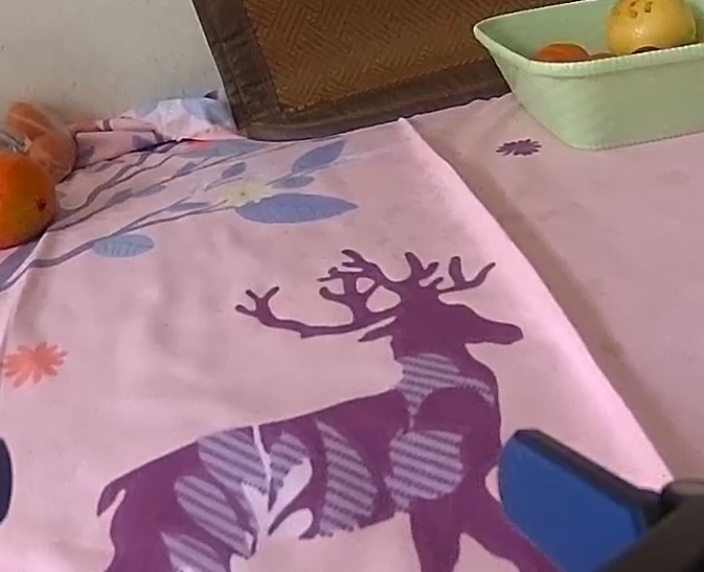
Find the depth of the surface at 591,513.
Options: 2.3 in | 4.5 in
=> 4.5 in
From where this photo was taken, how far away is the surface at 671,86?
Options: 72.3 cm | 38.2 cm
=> 38.2 cm
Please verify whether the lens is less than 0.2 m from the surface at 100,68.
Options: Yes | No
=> No
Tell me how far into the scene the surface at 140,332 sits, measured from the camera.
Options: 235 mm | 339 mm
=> 339 mm
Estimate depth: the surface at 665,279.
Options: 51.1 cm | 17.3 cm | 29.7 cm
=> 29.7 cm
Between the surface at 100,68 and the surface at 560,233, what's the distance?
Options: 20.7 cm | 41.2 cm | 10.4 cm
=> 41.2 cm
